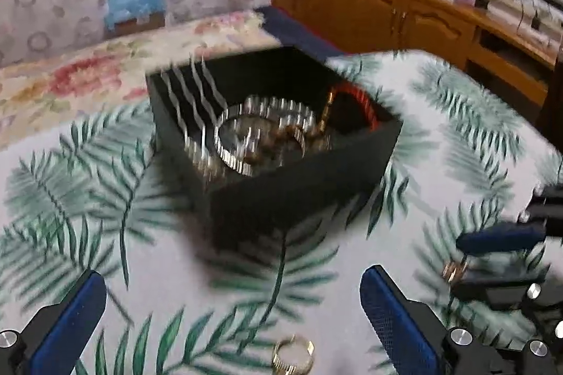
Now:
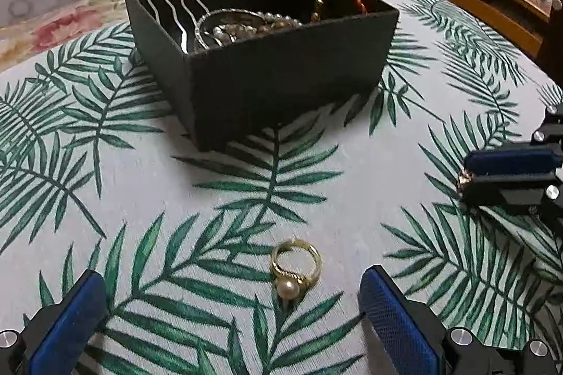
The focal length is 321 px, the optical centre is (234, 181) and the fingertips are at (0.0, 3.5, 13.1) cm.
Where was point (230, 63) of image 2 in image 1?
[244, 188]
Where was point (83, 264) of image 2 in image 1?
[113, 346]
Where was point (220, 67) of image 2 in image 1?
[235, 192]
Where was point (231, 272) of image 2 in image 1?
[240, 361]
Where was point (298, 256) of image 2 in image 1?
[296, 350]
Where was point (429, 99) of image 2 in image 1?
[427, 193]
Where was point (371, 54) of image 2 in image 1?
[374, 163]
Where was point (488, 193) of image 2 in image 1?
[473, 291]
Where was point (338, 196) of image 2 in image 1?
[333, 298]
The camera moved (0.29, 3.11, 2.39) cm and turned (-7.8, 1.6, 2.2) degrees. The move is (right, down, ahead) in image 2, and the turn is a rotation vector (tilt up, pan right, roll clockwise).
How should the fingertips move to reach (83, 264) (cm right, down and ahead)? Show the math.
Same point in image 1: (113, 346)
Lens distortion: too large to triangulate
Estimated depth ≈ 12.4 cm
Right of the camera ≈ -6.5 cm
Down from the camera ≈ 3.6 cm
From the fingertips = (right, down, depth) - fingertips = (-6.5, 3.6, 12.4) - (0.0, 3.5, 13.1) = (-6.5, 0.1, -0.7) cm
If I closed now, would that point be between the fingertips? no
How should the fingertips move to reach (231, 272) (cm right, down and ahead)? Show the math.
Same point in image 1: (240, 361)
Lens distortion: too large to triangulate
Estimated depth ≈ 12.2 cm
Right of the camera = (x - centre x) × depth / focal length = (231 - 234) × 12.2 / 321 = -0.1 cm
Down from the camera = (y - centre y) × depth / focal length = (272 - 181) × 12.2 / 321 = 3.5 cm
From the fingertips = (right, down, depth) - fingertips = (-0.1, 3.5, 12.2) - (0.0, 3.5, 13.1) = (-0.1, 0.0, -0.9) cm
If I closed now, would that point be between the fingertips? yes
